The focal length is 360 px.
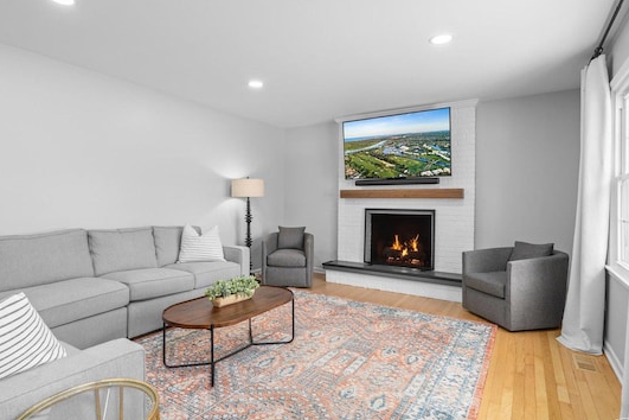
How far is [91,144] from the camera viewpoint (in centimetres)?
346

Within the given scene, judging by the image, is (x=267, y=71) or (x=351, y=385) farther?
(x=267, y=71)

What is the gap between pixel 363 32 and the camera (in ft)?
8.69

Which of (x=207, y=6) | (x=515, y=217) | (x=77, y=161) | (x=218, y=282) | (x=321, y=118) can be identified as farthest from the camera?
(x=321, y=118)

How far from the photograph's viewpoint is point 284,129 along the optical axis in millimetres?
6262

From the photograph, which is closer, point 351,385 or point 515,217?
point 351,385

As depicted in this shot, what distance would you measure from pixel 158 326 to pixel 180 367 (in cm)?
82

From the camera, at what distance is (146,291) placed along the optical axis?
3.06 m

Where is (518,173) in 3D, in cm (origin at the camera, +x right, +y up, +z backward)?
(249, 45, -450)

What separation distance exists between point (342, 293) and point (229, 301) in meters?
2.21

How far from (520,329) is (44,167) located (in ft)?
15.0

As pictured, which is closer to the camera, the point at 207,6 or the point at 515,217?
the point at 207,6

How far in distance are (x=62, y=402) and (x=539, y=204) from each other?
15.8ft

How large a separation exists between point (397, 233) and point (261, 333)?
280 cm

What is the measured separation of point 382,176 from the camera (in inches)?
204

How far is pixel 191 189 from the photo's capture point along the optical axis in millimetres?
4524

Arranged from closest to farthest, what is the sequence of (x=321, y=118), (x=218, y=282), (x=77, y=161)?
1. (x=218, y=282)
2. (x=77, y=161)
3. (x=321, y=118)

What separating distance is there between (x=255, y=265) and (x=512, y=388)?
12.5ft

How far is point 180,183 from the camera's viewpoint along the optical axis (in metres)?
4.38

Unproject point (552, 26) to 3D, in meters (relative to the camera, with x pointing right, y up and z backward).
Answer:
(1.71, 1.33, -2.61)

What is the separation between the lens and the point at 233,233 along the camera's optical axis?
5.23m

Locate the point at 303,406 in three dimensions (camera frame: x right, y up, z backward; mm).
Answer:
(-68, -1136, -2136)

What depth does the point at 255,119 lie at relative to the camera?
216 inches
